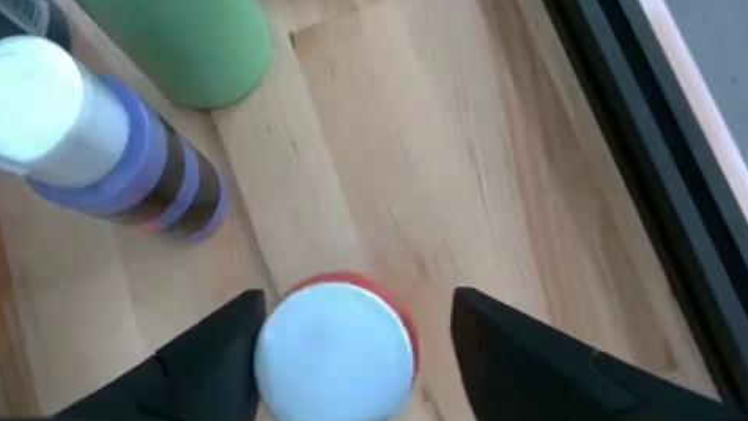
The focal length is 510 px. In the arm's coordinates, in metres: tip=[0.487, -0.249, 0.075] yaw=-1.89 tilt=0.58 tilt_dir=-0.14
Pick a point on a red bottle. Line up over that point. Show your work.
Red bottle: at (336, 366)
Where the gripper would land: (371, 314)
Error right in the picture ≈ -0.005 m
Error up in the picture ≈ -0.010 m
Picture right, in the arm's axes = (cos(yaw), sin(yaw)) = (cos(-1.89), sin(-1.89)) = (-0.314, -0.949)
Picture up, in the arm's axes = (-sin(yaw), cos(yaw)) = (0.949, -0.314)
Move = error right · picture right + error up · picture up = -0.005 · (-0.314, -0.949) + (-0.010) · (0.949, -0.314) = (-0.008, 0.008) m
Target = tip + move = (0.487, -0.249) + (-0.008, 0.008) = (0.479, -0.241) m
Length of the move = √((-0.008)² + 0.008²) = 0.011 m
Lined up before the move (within 0.02 m)? 0.011 < 0.02, so yes
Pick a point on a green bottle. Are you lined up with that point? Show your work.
Green bottle: at (161, 11)
Where the gripper would land: (371, 314)
Error right in the picture ≈ -0.053 m
Error up in the picture ≈ 0.078 m
Picture right, in the arm's axes = (cos(yaw), sin(yaw)) = (cos(-1.89), sin(-1.89)) = (-0.314, -0.949)
Picture up, in the arm's axes = (-sin(yaw), cos(yaw)) = (0.949, -0.314)
Move = error right · picture right + error up · picture up = -0.053 · (-0.314, -0.949) + 0.078 · (0.949, -0.314) = (0.091, 0.026) m
Target = tip + move = (0.487, -0.249) + (0.091, 0.026) = (0.578, -0.223) m
Length of the move = √(0.091² + 0.026²) = 0.095 m
Lined up (within 0.02 m)? 0.095 ≥ 0.02, so no
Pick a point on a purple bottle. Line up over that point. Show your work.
Purple bottle: at (120, 161)
Where the gripper would land: (371, 314)
Error right in the picture ≈ -0.056 m
Error up in the picture ≈ 0.034 m
Picture right, in the arm's axes = (cos(yaw), sin(yaw)) = (cos(-1.89), sin(-1.89)) = (-0.314, -0.949)
Picture up, in the arm's axes = (-sin(yaw), cos(yaw)) = (0.949, -0.314)
Move = error right · picture right + error up · picture up = -0.056 · (-0.314, -0.949) + 0.034 · (0.949, -0.314) = (0.050, 0.042) m
Target = tip + move = (0.487, -0.249) + (0.050, 0.042) = (0.537, -0.207) m
Length of the move = √(0.050² + 0.042²) = 0.065 m
Lined up before the move (within 0.02 m)? 0.065 ≥ 0.02, so no
